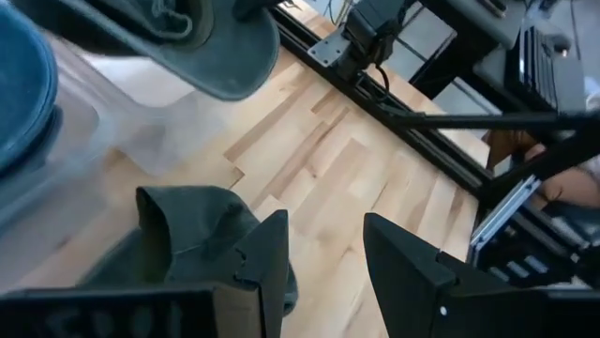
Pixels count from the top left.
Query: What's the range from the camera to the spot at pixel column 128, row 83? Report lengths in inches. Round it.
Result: Roughly 17 in.
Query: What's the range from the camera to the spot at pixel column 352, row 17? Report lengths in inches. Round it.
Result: Roughly 19 in.
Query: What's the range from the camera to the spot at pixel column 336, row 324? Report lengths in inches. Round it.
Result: Roughly 15 in.
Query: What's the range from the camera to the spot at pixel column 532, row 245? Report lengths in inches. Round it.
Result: Roughly 23 in.
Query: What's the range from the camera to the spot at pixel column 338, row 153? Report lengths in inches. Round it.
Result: Roughly 20 in.
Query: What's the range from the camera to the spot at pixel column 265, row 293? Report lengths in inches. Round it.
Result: Roughly 3 in.
